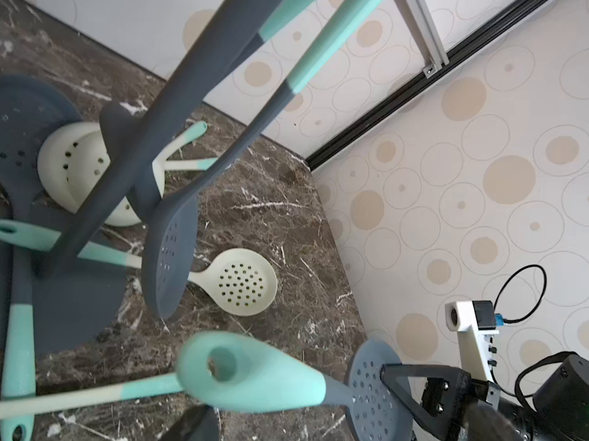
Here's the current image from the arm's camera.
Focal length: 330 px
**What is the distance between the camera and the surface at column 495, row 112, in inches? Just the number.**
28.2

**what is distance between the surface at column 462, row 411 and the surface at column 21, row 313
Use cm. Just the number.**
40.3

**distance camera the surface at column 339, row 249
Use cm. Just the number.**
92.3

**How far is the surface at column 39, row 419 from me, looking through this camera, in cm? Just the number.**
29.1

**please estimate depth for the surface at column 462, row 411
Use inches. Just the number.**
11.5

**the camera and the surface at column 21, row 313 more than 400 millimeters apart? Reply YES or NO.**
NO

